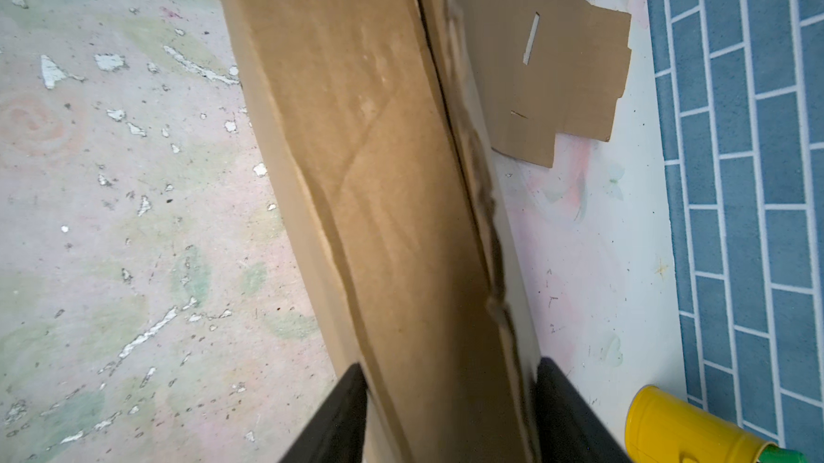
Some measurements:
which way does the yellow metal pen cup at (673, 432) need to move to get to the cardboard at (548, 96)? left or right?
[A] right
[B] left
B
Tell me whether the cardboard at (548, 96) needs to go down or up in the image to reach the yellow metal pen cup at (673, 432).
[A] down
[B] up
A
